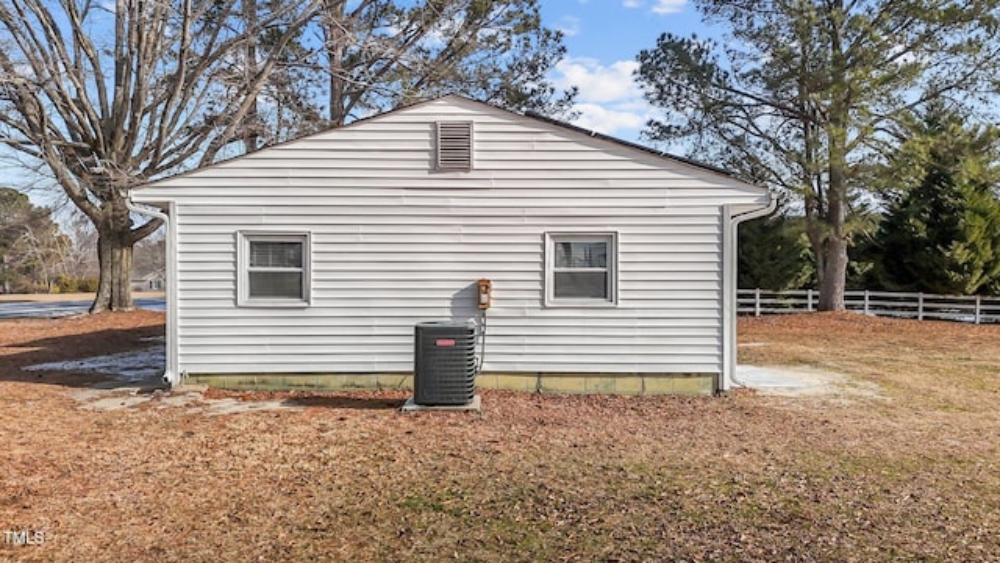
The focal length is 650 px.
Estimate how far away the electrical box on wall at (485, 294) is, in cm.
776.6
